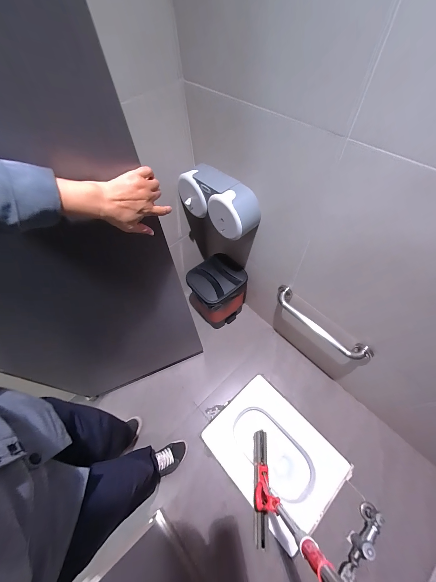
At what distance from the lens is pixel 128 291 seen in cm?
84.9

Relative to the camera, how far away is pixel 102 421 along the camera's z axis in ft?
2.41

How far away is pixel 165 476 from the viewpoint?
41.17 inches

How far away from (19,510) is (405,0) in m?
0.84

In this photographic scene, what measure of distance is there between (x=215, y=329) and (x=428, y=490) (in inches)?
44.78

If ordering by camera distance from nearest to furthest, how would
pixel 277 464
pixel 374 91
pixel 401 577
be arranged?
1. pixel 374 91
2. pixel 401 577
3. pixel 277 464

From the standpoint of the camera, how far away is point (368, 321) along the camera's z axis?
2.844ft

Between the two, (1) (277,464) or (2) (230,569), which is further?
(1) (277,464)

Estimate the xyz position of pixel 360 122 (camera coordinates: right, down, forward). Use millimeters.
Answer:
(298, -352, 490)

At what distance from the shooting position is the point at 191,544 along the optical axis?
0.94m

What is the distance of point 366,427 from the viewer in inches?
42.87

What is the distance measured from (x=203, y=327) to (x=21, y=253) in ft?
3.13

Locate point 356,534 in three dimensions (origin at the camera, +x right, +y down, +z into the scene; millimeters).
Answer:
(524, 921, 885)

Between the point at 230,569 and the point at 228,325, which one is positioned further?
the point at 228,325

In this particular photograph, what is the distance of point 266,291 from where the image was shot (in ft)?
4.95

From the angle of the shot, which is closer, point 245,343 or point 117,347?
point 117,347

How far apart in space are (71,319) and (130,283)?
10.73 inches

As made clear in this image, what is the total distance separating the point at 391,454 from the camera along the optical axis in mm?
1033

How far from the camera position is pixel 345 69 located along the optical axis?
0.77m

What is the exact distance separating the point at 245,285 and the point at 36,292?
83.3cm

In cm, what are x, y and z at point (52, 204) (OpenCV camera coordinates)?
(-24.0, -12.5, 34.0)

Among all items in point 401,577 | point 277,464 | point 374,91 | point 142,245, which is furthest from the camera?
point 277,464

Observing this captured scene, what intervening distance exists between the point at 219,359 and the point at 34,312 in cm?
87.7
